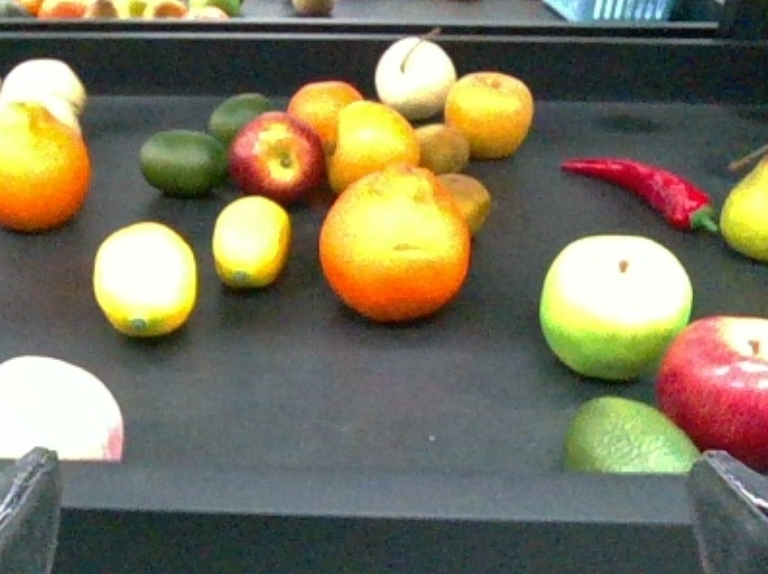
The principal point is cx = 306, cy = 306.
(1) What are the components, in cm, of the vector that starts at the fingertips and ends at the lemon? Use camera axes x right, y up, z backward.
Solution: (-10.6, 4.2, -37.6)
